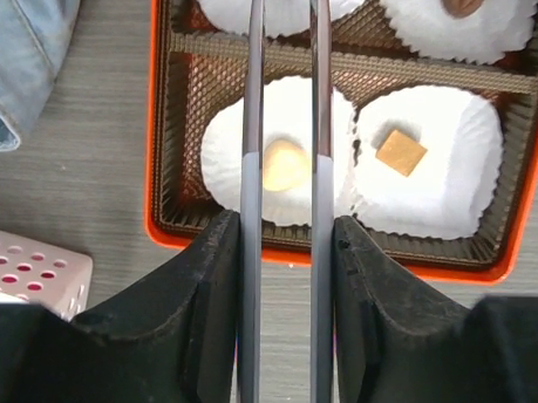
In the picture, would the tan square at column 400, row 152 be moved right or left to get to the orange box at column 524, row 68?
right
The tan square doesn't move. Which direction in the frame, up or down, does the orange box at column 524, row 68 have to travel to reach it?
down
